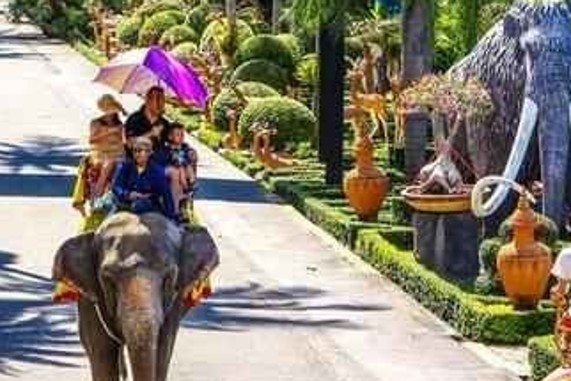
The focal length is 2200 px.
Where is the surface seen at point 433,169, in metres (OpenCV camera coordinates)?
(1.60, -0.23, 23.80)

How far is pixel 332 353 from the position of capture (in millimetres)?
19873

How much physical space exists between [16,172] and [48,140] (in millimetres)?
4307

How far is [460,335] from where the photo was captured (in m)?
20.8

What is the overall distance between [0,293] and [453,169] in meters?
5.06

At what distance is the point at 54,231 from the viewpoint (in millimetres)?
26758

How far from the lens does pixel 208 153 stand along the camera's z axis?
115 feet

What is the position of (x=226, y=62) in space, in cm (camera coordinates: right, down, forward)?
(-111, -239, 4128)

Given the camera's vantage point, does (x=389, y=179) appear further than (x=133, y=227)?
Yes

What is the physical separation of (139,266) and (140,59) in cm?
384

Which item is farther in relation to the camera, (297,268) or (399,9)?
(399,9)

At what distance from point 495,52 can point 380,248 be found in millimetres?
2537

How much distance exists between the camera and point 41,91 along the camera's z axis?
146 ft

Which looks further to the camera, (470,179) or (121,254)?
(470,179)

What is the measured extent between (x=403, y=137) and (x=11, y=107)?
14122mm

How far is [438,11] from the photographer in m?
28.8

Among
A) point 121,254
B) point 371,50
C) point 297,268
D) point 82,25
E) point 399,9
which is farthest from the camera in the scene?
point 82,25

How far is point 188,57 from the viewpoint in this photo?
137ft

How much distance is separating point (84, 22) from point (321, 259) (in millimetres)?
34202

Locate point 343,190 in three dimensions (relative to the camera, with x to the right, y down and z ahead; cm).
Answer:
(76, 0, 2919)

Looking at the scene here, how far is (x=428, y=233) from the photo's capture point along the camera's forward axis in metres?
23.5

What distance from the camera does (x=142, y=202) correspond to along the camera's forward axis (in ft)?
51.4

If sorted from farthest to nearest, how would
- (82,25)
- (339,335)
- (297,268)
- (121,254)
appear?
(82,25)
(297,268)
(339,335)
(121,254)
